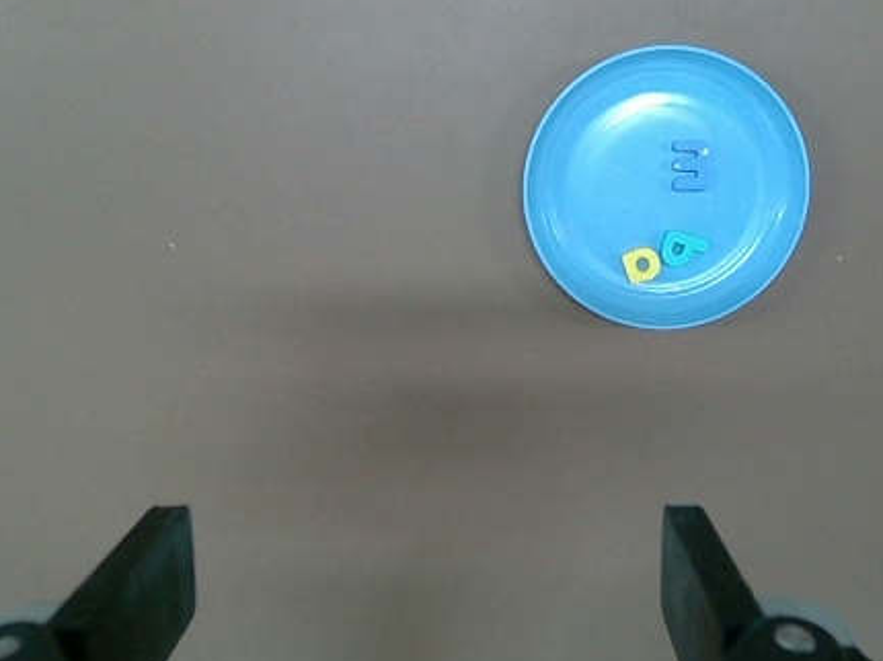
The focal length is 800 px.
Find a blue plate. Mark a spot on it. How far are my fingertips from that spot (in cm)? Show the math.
Where the fingertips would meet: pixel (430, 523), depth ≈ 16.4 cm
Blue plate: pixel (668, 181), depth ≈ 56.6 cm
Forward = object depth - fingertip depth = 56.6 - 16.4 = 40.2 cm
Right of the fingertips ≈ 14.4 cm
Down from the fingertips ≈ -9.1 cm
Straight-line distance = sqrt(forward^2 + right^2 + down^2) = sqrt(40.2^2 + 14.4^2 + (-9.1)^2) = 43.7 cm
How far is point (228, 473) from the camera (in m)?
0.610
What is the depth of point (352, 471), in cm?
60.7
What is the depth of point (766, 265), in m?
0.560
